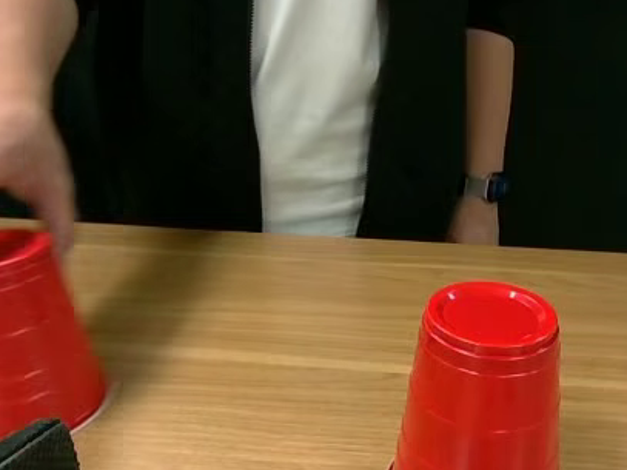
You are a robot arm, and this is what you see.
Query: Tell me the distance between the camera and the spot at pixel (567, 255). In inches, please. Return JSON.
Result: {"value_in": 23.4}
Query: what is distance of the spot at pixel (490, 241) to the camera
In inches, please. Return JSON.
Result: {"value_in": 26.5}
Query: For the log: distance between the spot at pixel (432, 202) and the spot at pixel (567, 255)? In inches, please. Return JSON.
Result: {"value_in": 6.0}
Query: Compare the spot at pixel (626, 386) with the spot at pixel (432, 202): which one is closer to the camera? Return JSON.
Result: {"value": "spot at pixel (626, 386)"}
Query: Judging from the image, how far is the spot at pixel (429, 133) from the spot at pixel (490, 241)? In inches, please. Return JSON.
Result: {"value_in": 5.8}
Query: I'd like the distance from the camera to the spot at pixel (234, 412). In inches, please. Return JSON.
Result: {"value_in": 15.5}
